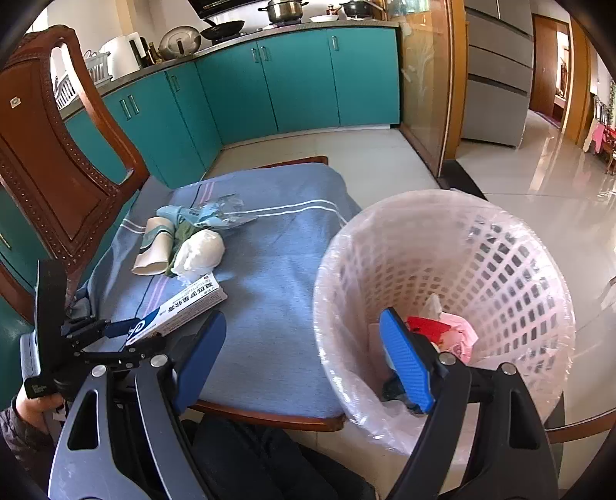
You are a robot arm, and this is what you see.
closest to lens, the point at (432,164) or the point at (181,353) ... the point at (181,353)
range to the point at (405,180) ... 106 centimetres
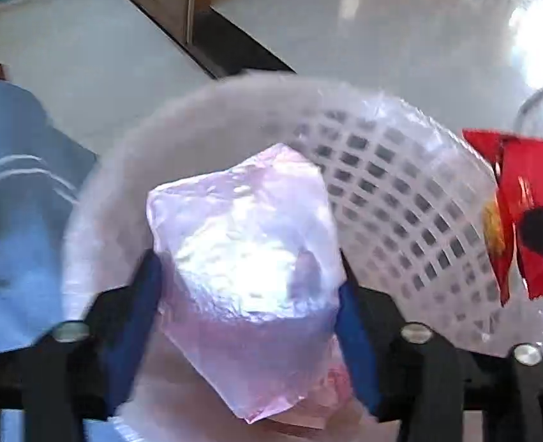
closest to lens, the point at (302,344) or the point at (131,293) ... the point at (131,293)
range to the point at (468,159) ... 26 centimetres
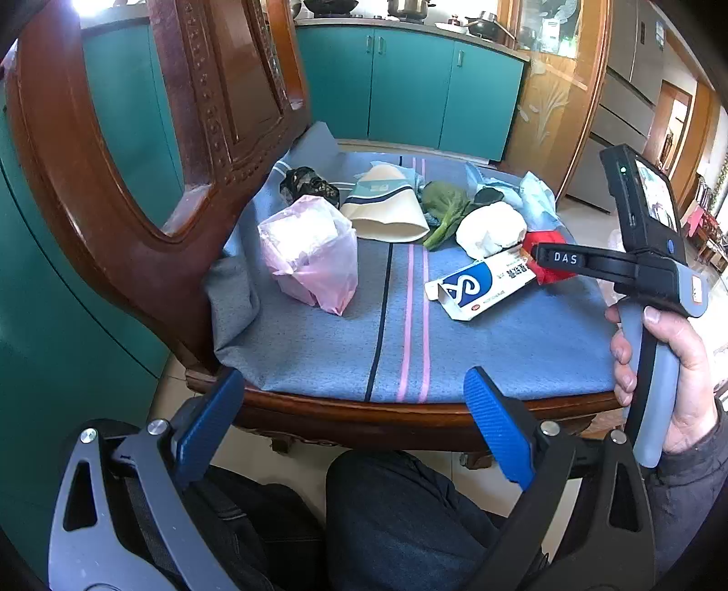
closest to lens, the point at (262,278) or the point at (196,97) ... the point at (196,97)
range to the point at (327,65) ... 112 centimetres
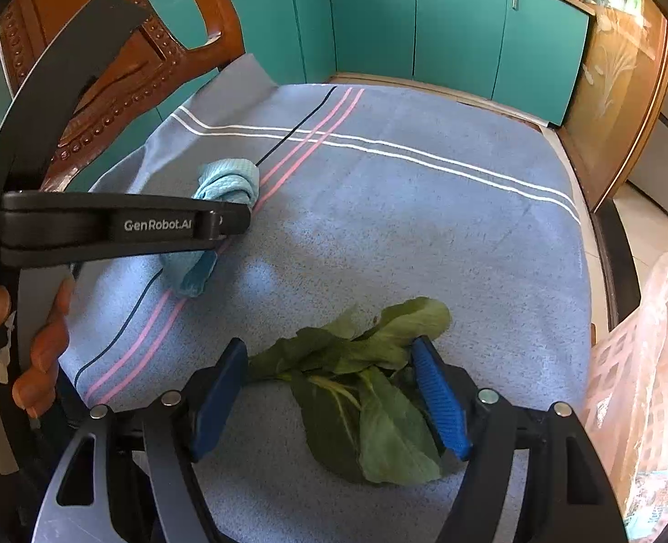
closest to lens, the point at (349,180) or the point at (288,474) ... the point at (288,474)
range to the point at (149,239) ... 8 centimetres
